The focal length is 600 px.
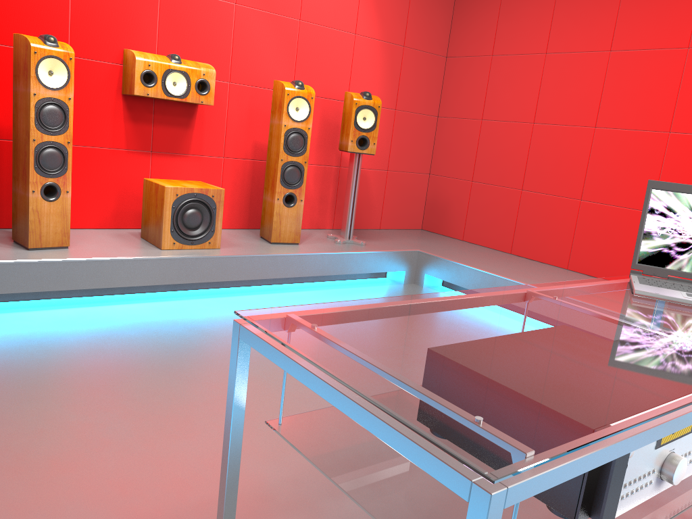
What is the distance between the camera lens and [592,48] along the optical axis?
4081 mm

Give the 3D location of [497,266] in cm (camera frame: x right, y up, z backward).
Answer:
(103, -5, -409)

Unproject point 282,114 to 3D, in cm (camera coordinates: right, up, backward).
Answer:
(-40, 91, -376)

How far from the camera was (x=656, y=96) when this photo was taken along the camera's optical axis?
3.76 meters

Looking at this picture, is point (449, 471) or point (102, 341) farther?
point (102, 341)

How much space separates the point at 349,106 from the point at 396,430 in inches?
144

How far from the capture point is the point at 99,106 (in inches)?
140

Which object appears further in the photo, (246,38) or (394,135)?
(394,135)

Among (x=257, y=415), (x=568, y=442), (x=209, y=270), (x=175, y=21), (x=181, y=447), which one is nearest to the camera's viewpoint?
(x=568, y=442)

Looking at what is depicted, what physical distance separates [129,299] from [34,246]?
532 millimetres

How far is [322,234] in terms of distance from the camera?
4509 mm

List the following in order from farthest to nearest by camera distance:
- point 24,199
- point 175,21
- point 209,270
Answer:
point 175,21 → point 209,270 → point 24,199

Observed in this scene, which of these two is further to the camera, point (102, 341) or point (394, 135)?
point (394, 135)

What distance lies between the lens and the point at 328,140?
460 centimetres

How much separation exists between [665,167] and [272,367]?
9.13 ft

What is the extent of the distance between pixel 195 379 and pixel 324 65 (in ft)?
9.35

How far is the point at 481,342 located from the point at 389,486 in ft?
0.89

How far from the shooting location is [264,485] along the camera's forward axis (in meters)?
1.71

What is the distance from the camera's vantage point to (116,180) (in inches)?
147

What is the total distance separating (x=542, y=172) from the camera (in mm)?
4424

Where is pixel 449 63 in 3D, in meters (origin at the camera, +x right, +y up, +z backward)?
(0.88, 1.68, -5.11)

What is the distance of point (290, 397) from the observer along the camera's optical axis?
228 centimetres

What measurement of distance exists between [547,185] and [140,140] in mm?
2846
